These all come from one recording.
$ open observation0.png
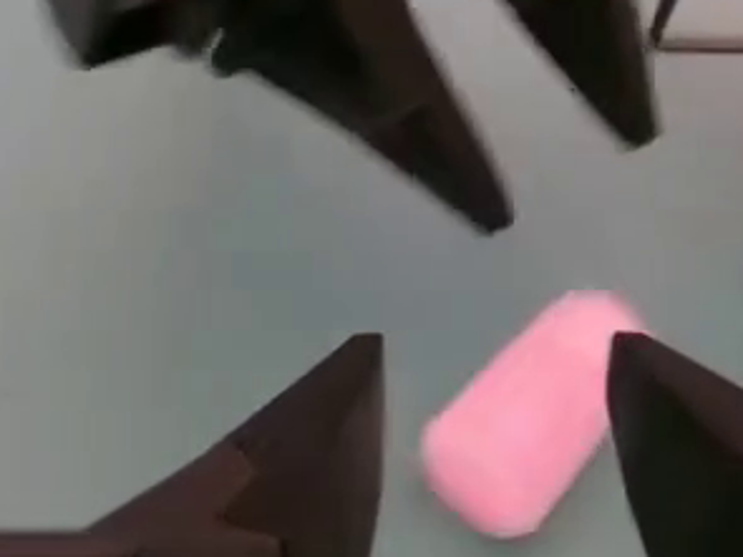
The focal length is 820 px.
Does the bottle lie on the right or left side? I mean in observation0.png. right
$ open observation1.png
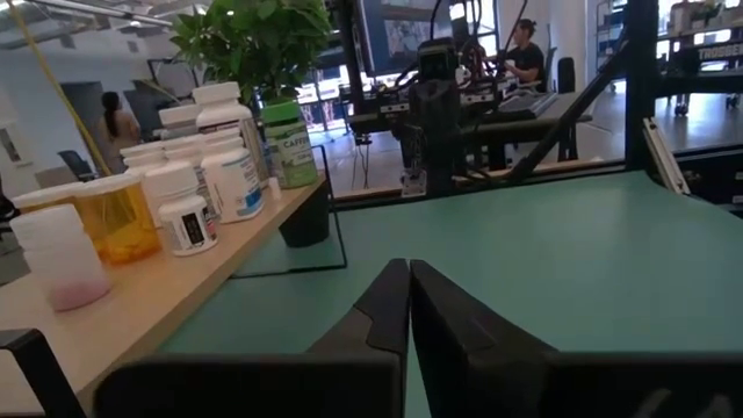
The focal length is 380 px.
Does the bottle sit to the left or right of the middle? left
